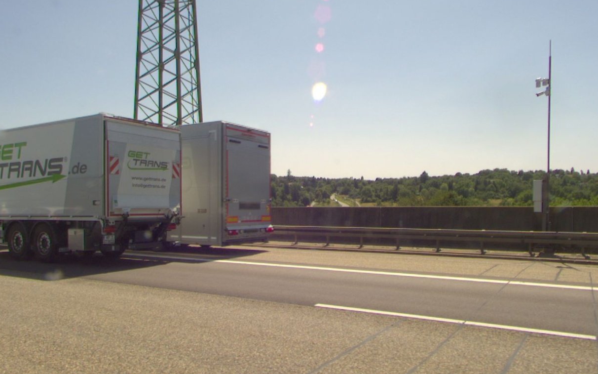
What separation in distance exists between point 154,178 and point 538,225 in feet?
37.0

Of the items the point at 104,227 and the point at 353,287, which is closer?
the point at 353,287

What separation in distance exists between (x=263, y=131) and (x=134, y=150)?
15.1 feet

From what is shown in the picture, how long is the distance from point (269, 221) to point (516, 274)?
7.92 metres

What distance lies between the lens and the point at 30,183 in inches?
527

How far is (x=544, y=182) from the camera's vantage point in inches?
560

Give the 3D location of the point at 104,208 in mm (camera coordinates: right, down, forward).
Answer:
(-4715, 505, 11688)

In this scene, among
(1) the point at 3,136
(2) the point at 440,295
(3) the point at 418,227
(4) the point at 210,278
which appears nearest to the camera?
(2) the point at 440,295

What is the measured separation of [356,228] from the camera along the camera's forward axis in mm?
16499

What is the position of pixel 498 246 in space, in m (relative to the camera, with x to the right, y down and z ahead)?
(6.27, 1.82, 15.23)

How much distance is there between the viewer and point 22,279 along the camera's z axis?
1006 cm

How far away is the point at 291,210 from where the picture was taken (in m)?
19.3

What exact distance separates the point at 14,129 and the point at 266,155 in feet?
24.2

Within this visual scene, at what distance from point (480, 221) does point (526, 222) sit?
1338 millimetres

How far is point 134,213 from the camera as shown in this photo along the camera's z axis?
12266 mm

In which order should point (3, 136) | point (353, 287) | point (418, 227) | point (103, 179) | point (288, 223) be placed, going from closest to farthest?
point (353, 287), point (103, 179), point (3, 136), point (418, 227), point (288, 223)

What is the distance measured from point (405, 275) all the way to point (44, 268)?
8764 mm

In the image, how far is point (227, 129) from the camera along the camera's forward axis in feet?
48.8

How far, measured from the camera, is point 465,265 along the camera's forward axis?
41.3 feet

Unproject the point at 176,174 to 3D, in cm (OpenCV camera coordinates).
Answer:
(-342, -33, 1356)

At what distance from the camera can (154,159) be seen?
508 inches

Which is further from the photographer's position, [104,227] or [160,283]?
[104,227]

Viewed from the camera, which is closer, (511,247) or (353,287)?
(353,287)
